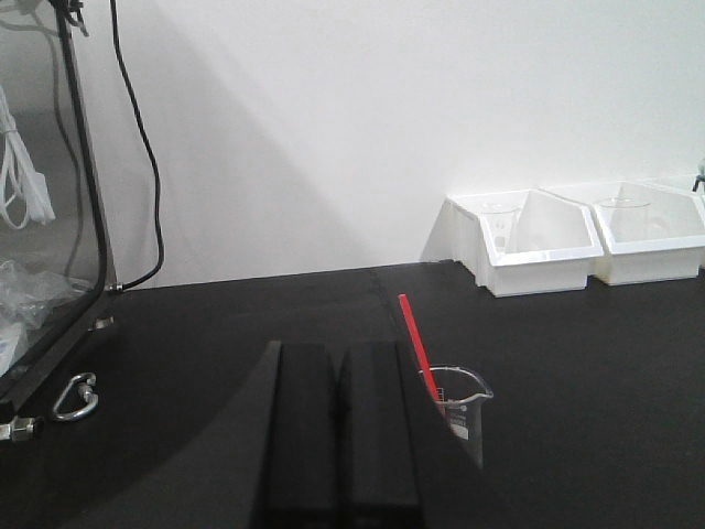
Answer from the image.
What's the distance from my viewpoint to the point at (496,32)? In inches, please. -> 34.9 inches
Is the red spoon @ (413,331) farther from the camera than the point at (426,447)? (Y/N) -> Y
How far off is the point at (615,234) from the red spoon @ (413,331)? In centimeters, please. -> 50.1 centimeters
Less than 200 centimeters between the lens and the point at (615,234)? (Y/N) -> Y
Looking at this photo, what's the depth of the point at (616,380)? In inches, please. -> 20.7 inches
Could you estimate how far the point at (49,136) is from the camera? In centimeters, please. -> 67.8 centimeters
